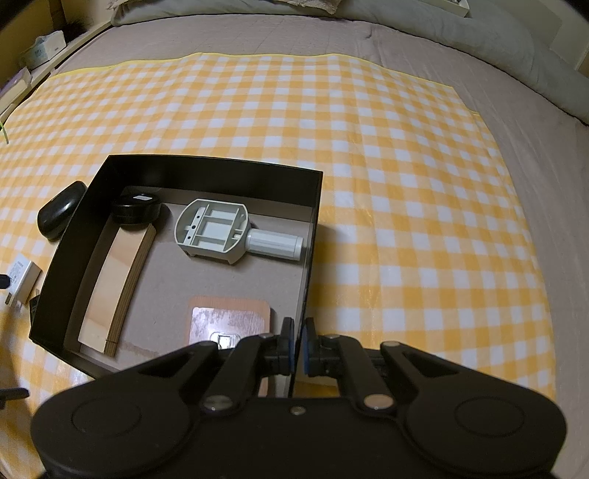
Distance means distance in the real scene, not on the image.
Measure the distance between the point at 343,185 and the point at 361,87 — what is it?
0.693 ft

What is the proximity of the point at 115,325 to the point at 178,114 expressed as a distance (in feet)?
0.955

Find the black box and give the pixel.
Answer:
[311, 235]

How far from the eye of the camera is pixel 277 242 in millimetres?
219

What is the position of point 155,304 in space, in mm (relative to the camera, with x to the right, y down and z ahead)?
(-125, 41, 209)

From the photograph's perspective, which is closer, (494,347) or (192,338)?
(192,338)

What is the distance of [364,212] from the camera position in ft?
0.868

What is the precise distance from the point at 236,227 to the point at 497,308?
27.4cm

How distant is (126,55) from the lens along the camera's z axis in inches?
15.94

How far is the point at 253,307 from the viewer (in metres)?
0.201

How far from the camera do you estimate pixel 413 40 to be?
0.546 metres

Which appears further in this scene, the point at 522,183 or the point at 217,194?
the point at 522,183

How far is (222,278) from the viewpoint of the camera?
0.737ft

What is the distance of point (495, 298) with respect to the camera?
234 mm

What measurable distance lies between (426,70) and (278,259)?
549 millimetres

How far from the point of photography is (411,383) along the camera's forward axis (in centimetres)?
6.2

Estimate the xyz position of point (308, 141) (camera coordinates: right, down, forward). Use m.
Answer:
(0.009, -0.135, 0.304)

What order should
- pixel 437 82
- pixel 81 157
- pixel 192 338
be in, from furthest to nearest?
pixel 437 82 > pixel 81 157 > pixel 192 338
